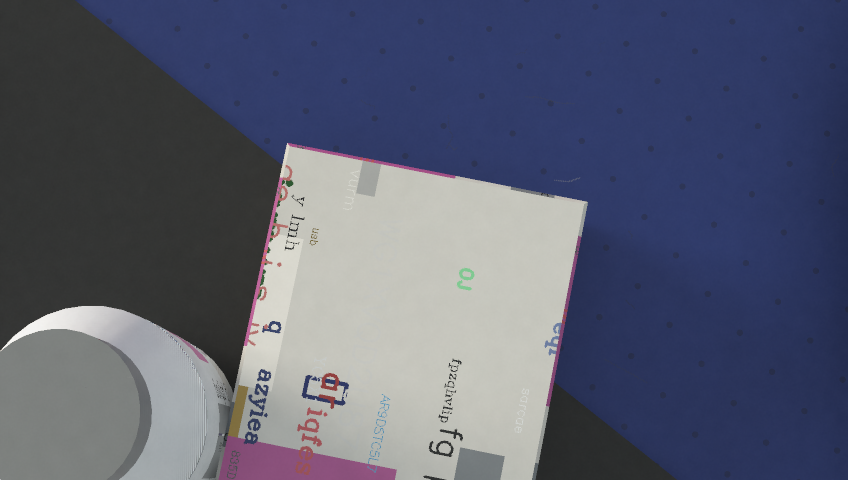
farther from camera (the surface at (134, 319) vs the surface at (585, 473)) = the surface at (585, 473)
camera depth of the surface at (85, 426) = 11.8 inches
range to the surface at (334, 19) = 16.1 inches
